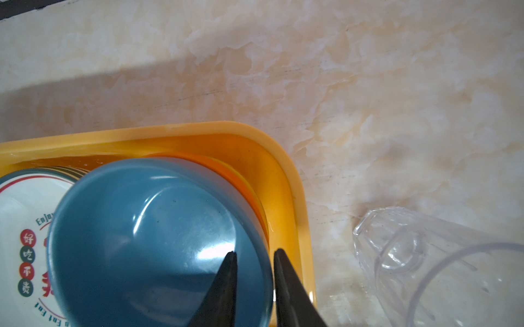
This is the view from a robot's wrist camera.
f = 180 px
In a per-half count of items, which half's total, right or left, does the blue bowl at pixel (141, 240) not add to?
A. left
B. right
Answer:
B
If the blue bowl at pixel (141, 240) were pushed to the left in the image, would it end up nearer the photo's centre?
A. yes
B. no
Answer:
B
